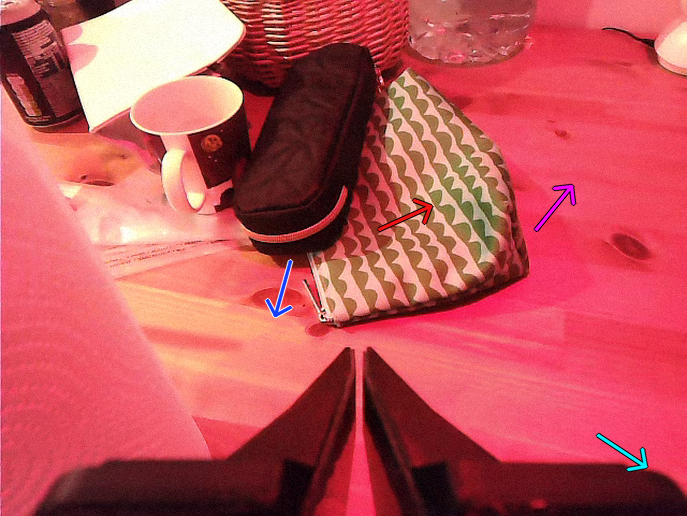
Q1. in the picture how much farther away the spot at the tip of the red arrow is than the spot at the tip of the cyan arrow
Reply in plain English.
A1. Close to 108 millimetres.

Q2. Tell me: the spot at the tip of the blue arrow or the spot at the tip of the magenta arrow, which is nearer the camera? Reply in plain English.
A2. The spot at the tip of the blue arrow is in front.

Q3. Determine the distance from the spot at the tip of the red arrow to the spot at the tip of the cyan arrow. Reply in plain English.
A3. Straight line: 202 millimetres.

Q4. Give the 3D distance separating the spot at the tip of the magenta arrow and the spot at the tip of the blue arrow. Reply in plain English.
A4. Estimated: 261 millimetres.

